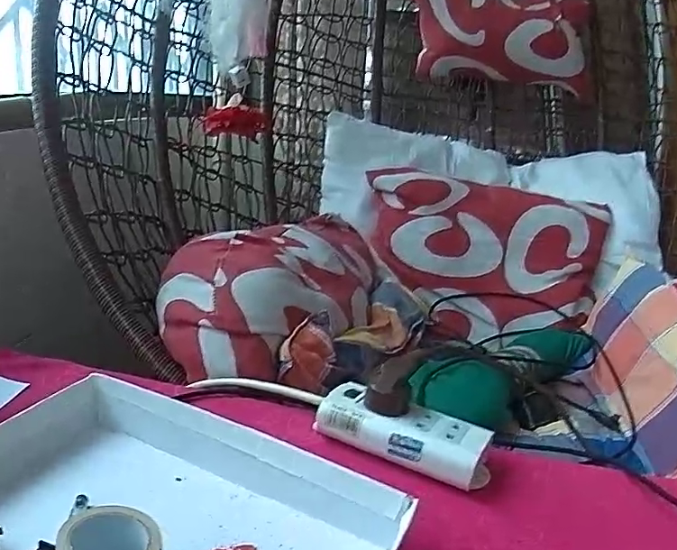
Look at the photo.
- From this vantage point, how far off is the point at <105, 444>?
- 14.0 in
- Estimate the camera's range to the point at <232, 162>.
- 31.8 in
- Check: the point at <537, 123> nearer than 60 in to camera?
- yep
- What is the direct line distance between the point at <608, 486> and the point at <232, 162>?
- 25.6 in
